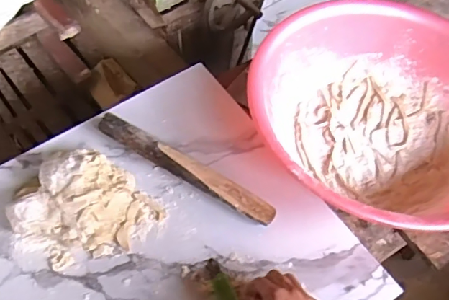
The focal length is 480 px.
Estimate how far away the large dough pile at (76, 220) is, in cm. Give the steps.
Edge pixels: (113, 162), (24, 259)
Real size ≈ 18.7 cm
Size in the image = √((113 - 24)² + (259 - 162)²) = 132 px
Distance from the camera = focal length · real size / size in the image = 480 · 18.7 / 132 = 68.0 cm
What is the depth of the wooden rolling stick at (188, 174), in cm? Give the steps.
Edge pixels: (100, 119), (274, 218)
Real size ≈ 30.3 cm
Size in the image = √((274 - 100)² + (218 - 119)²) = 200 px
Distance from the camera = focal length · real size / size in the image = 480 · 30.3 / 200 = 72.7 cm
